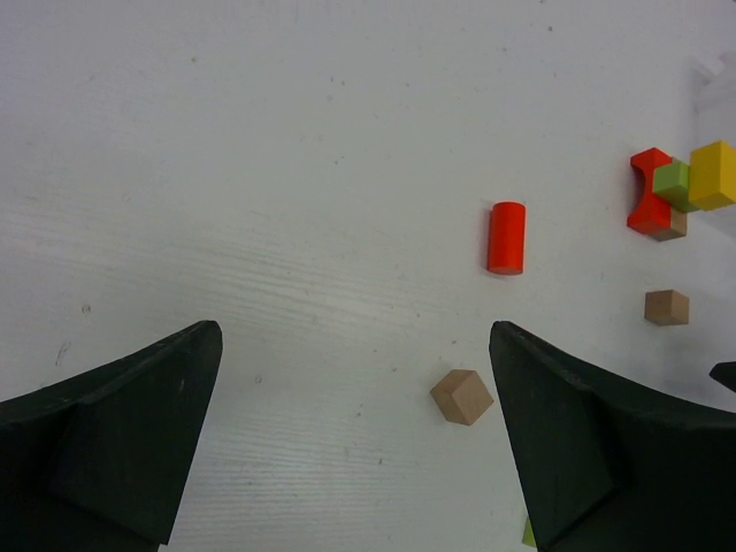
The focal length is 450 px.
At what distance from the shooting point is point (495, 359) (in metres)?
0.15

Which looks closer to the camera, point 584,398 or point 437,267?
point 584,398

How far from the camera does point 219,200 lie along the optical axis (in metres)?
0.26

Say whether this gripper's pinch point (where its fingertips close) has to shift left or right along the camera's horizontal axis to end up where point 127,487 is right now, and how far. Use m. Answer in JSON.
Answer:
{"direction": "left", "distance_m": 0.045}

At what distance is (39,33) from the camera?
230mm

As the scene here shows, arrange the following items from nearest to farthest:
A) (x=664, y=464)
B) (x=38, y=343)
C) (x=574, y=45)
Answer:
(x=664, y=464) < (x=38, y=343) < (x=574, y=45)

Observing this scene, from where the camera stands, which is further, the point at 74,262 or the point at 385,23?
the point at 385,23

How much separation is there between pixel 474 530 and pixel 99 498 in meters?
0.27

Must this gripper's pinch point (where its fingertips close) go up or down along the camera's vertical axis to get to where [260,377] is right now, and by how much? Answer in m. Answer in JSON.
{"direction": "down", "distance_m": 0.030}

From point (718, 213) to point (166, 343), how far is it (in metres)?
0.59

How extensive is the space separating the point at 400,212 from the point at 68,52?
0.21 meters

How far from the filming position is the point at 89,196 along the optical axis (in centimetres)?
22.7

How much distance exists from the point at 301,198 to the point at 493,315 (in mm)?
163

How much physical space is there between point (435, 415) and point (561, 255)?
0.18m

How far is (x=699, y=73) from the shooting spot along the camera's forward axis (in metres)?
0.53

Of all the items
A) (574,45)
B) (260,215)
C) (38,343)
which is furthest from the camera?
(574,45)

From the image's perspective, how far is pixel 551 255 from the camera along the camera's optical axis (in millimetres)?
368

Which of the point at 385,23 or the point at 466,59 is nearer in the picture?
the point at 385,23

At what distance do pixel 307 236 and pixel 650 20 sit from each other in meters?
0.50

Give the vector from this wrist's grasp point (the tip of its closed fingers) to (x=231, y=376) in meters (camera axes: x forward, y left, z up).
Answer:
(0.095, 0.070, -0.028)

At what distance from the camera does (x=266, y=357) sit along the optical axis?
253 mm

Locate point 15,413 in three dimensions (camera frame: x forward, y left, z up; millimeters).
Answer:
(75, 61, -23)

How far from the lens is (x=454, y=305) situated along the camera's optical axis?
31.7 cm

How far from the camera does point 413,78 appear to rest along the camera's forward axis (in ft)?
1.10

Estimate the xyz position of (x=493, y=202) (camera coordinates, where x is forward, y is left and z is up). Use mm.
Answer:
(349, -92, 60)

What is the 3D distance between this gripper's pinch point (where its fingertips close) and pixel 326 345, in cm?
12.5

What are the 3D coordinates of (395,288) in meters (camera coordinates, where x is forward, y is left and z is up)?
(0.298, -0.013, -0.006)
